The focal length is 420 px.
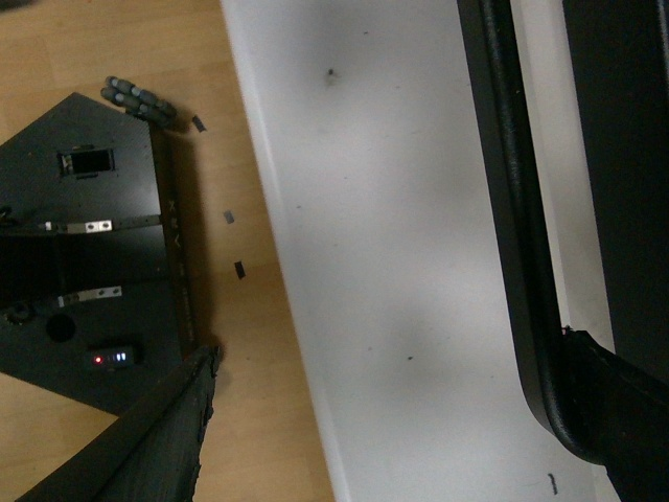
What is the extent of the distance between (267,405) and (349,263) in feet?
2.915

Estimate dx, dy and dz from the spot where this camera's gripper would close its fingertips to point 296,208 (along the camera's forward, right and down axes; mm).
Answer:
(154, -31, -51)

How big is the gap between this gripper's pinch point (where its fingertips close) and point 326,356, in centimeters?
16.6

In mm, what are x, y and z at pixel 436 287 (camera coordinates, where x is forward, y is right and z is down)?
(261, 64, 19)

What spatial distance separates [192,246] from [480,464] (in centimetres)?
87.0

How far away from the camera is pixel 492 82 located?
8.8cm

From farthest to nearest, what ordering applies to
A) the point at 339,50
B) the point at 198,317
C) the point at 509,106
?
the point at 198,317 → the point at 339,50 → the point at 509,106

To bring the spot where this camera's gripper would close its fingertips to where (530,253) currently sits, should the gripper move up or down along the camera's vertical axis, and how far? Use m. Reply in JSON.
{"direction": "up", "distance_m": 0.023}

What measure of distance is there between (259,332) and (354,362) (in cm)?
80.3

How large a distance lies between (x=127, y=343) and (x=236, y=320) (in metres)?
0.259

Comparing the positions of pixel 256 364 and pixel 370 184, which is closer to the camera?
pixel 370 184

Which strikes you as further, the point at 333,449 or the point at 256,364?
the point at 256,364

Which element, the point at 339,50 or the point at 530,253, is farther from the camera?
the point at 339,50

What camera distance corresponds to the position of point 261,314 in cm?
102.8

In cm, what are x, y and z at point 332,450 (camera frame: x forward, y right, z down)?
(26.5, -0.1, 12.4)

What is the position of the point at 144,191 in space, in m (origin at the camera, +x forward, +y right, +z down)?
(0.832, -0.381, -0.129)

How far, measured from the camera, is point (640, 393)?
74 millimetres

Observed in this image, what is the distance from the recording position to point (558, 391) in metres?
0.091

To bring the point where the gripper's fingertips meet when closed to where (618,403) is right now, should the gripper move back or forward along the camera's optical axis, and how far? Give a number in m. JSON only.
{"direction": "back", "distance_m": 0.022}

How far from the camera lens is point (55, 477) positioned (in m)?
0.062

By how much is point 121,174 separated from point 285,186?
27.83 inches

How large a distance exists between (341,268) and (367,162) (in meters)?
0.067

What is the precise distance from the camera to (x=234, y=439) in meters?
1.046

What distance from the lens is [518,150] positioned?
87 millimetres

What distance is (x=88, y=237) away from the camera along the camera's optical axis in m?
0.826

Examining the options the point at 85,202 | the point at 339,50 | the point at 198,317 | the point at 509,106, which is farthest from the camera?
the point at 198,317

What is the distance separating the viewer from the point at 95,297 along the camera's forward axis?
32.78 inches
